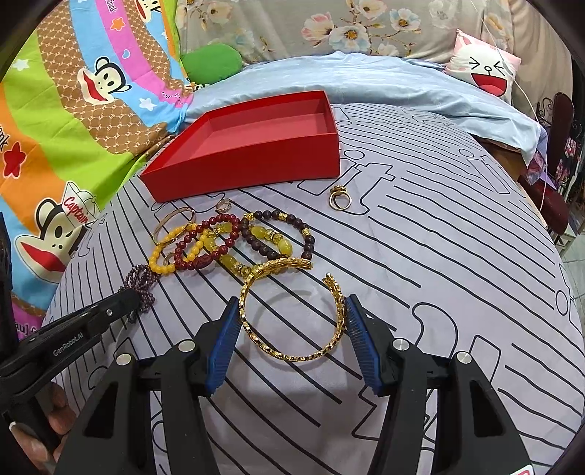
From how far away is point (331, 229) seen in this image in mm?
186

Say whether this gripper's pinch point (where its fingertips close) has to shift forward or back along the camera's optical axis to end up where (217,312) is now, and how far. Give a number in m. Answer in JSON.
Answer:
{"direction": "forward", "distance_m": 0.025}

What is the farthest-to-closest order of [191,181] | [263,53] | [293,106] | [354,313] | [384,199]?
[263,53] > [293,106] > [191,181] > [384,199] > [354,313]

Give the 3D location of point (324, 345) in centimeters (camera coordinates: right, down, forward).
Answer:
(1.8, 6.0, 12.8)

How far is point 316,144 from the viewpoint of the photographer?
0.646 feet

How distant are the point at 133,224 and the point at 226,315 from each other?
24.8 centimetres

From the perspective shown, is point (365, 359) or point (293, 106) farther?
point (293, 106)

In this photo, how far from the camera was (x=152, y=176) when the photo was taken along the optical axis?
0.743 ft

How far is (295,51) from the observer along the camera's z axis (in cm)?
90.7

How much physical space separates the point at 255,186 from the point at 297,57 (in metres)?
1.145

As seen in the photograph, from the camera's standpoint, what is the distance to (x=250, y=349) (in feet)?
0.437

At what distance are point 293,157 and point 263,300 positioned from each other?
137mm

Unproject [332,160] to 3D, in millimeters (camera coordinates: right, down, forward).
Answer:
(38, -84, 210)

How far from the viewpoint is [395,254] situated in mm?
159

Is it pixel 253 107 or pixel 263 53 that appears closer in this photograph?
pixel 253 107

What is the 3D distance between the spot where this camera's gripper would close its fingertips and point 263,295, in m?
0.037

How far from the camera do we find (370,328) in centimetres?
8.6

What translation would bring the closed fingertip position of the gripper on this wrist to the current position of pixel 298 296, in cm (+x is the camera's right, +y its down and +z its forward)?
(0.2, -0.2, 2.4)

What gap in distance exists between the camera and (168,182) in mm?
235

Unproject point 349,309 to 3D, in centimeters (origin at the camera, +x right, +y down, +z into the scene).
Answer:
(2.9, 3.3, 11.2)

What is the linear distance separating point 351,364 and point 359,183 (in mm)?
171

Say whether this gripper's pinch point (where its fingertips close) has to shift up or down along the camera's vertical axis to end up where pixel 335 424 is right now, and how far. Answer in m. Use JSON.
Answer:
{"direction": "down", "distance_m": 0.061}

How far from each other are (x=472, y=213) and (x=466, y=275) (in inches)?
3.06

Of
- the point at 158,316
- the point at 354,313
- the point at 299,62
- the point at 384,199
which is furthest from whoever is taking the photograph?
the point at 299,62

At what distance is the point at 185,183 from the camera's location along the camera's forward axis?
0.237 meters

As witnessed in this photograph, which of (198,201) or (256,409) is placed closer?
(256,409)

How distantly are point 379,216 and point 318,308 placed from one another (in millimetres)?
97
